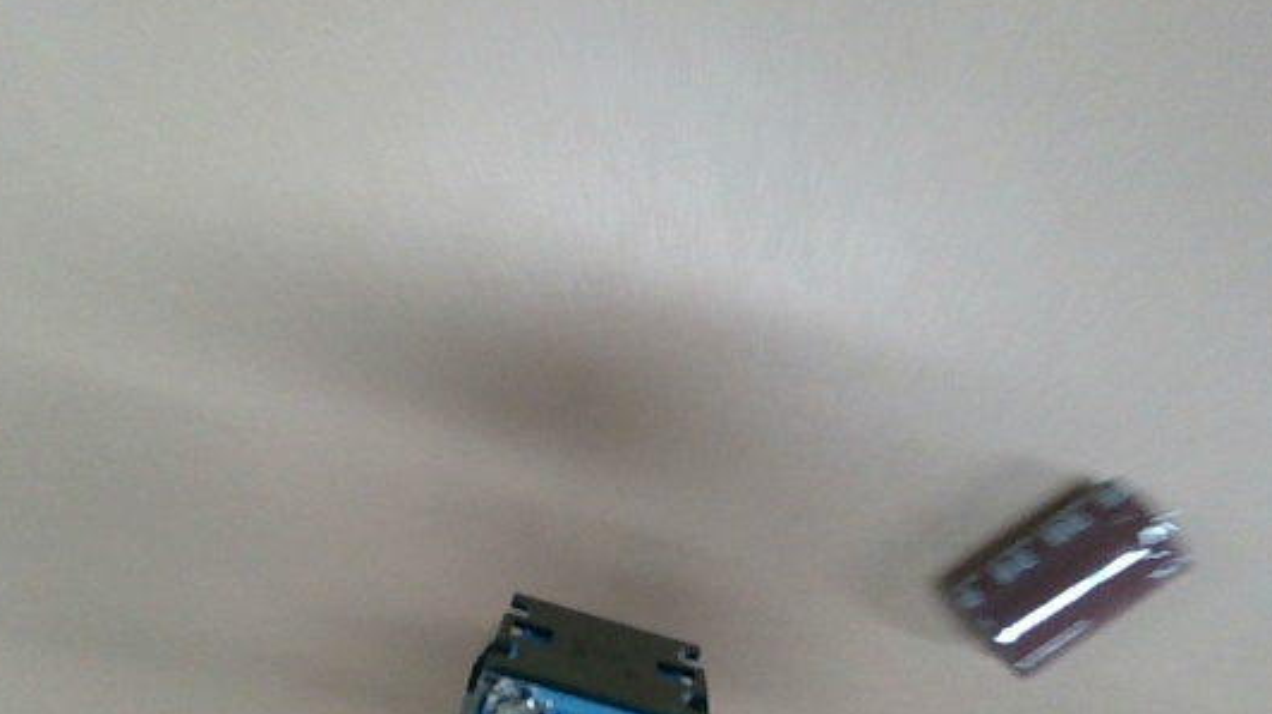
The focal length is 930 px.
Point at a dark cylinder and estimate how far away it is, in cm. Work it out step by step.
Position in the image: (1064, 578)
Endpoints: (970, 634), (1156, 508)
Apparent size = sqrt((1156 - 970)^2 + (634 - 508)^2) = 225 px
Actual size: about 5.6 cm
Distance = focal length * actual size / apparent size = 930 * 5.6 / 225 = 23.1 cm
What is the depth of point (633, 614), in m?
0.264
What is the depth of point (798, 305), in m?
0.244
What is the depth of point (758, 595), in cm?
26.2
